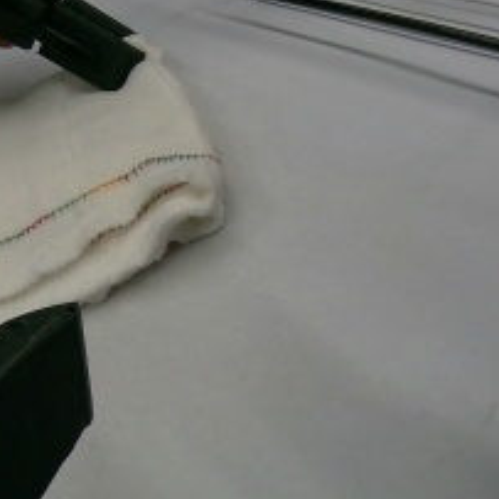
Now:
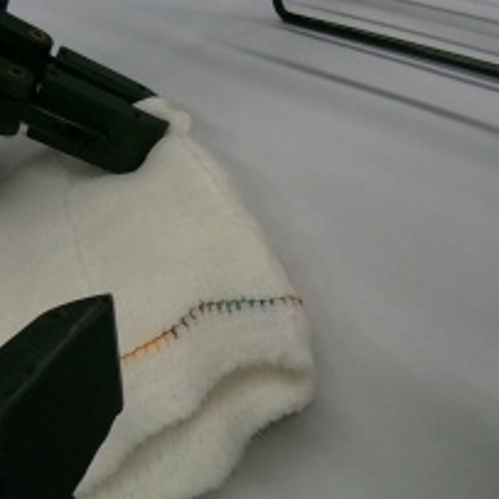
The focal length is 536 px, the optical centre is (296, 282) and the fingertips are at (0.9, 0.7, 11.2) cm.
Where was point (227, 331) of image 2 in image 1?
[162, 173]
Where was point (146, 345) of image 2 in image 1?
[106, 184]
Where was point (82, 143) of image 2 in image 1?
[78, 59]
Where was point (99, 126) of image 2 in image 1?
[92, 47]
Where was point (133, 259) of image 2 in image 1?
[107, 137]
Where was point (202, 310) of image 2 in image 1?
[147, 164]
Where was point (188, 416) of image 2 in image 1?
[127, 223]
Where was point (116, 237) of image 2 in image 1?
[97, 126]
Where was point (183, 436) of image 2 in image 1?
[123, 236]
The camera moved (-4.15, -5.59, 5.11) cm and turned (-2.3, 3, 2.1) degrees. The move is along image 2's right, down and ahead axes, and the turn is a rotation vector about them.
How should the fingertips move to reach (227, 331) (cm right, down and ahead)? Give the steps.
Match in image 1: (162, 173)
Lens distortion: small
Without the rotation = (162, 173) rotated by (2.3, -3, -2.1) degrees = (126, 154)
Parallax in y = 154 - 331 = -177 px
Pixels from centre = 154 - 282 = -128 px
Depth = (focal length * move down - pixels from centre * move ahead) / parallax = (536 * (-5.59) - (-128) * 5.11) / (-177) = (-2996.24 - (-654.08)) / (-177) = -2342.16 / (-177) = 13.2 cm
Right of the camera = (x - centre x) * depth / focal length = (227 - 296) * 13.2 / 536 = -1.7 cm
Down from the camera = (y - centre y) * depth / focal length = (331 - 282) * 13.2 / 536 = 1.2 cm
Offset = (right, down, depth) - fingertips = (-1.7, 1.2, 13.2) - (0.9, 0.7, 11.2) = (-2.6, 0.5, 2.0) cm
Between the fingers? no
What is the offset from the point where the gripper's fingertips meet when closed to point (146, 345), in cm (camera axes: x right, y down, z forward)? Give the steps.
Match in image 1: (106, 184)
Lens distortion: small
Without the rotation = (106, 184) rotated by (2.3, -3, -2.1) degrees = (68, 167)
Parallax in y = 167 - 345 = -178 px
Pixels from centre = 167 - 282 = -115 px
Depth = (focal length * move down - pixels from centre * move ahead) / parallax = (536 * (-5.59) - (-115) * 5.11) / (-178) = (-2996.24 - (-587.65)) / (-178) = -2408.59 / (-178) = 13.5 cm
Right of the camera = (x - centre x) * depth / focal length = (146 - 296) * 13.5 / 536 = -3.8 cm
Down from the camera = (y - centre y) * depth / focal length = (345 - 282) * 13.5 / 536 = 1.6 cm
Offset = (right, down, depth) - fingertips = (-3.8, 1.6, 13.5) - (0.9, 0.7, 11.2) = (-4.7, 0.9, 2.3) cm
Between the fingers? no
